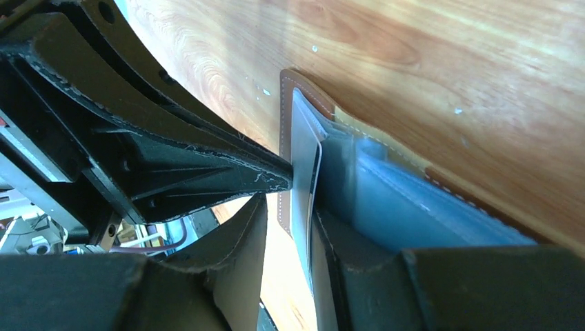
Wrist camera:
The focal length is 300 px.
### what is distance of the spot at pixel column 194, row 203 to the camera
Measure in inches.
6

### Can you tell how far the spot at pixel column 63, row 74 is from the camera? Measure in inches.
4

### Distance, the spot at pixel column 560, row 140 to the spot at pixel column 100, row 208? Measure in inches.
7

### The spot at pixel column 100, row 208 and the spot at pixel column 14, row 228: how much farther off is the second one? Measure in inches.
26

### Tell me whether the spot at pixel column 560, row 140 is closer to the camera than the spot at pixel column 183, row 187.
yes

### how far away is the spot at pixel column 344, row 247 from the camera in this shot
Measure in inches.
3

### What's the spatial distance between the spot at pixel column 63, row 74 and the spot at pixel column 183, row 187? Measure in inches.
3

